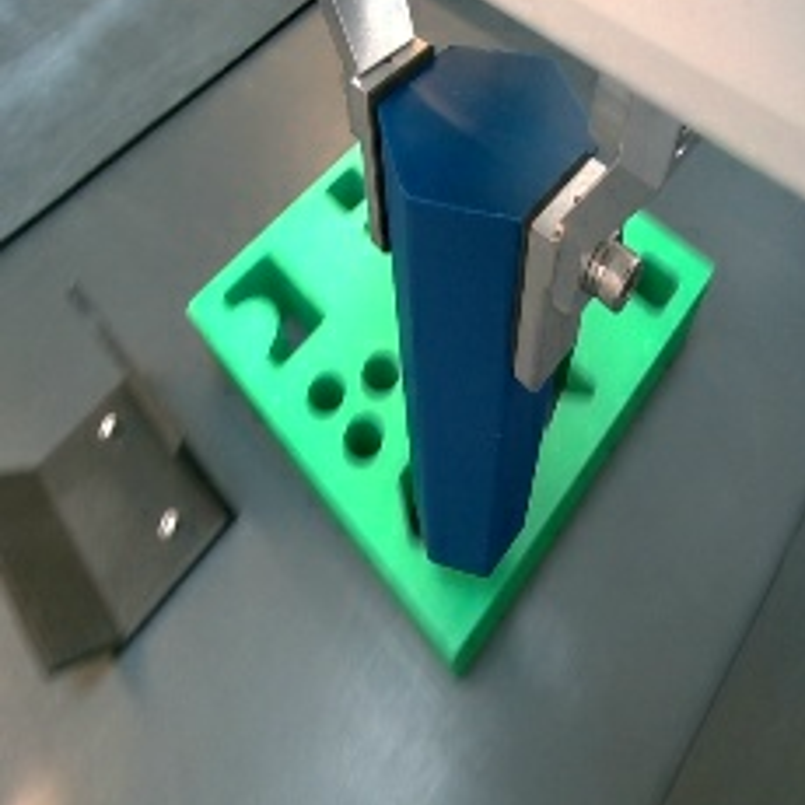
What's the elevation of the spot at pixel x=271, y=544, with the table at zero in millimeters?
0 millimeters

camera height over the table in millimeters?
306 millimeters

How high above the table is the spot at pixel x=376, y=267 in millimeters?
48 millimeters

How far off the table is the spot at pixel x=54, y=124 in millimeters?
29 millimeters

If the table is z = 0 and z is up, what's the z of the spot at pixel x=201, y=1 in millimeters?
37 millimeters

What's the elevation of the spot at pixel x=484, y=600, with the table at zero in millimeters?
47 millimeters

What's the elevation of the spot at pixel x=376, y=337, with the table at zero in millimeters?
48 millimeters

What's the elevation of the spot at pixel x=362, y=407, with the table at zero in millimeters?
49 millimeters

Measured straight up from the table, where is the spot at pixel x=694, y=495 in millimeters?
0 millimeters

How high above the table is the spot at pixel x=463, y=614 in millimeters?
47 millimeters

